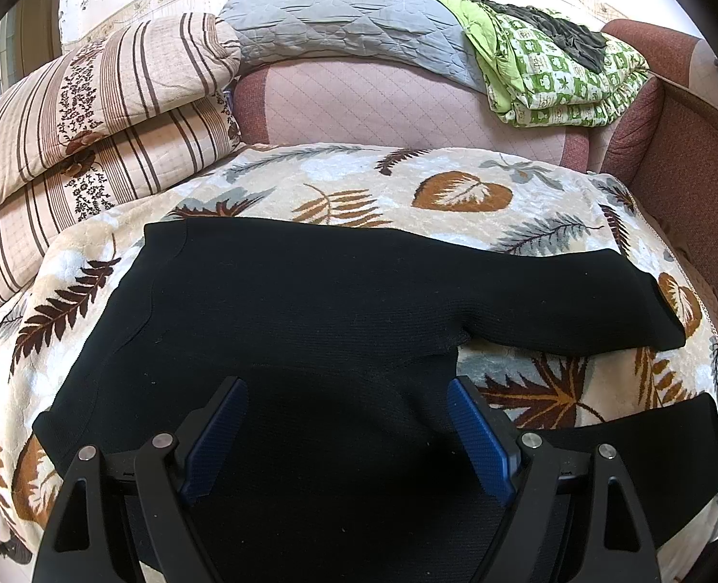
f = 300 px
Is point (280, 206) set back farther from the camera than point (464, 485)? Yep.
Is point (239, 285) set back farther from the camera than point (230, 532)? Yep.
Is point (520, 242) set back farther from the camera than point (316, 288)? Yep.
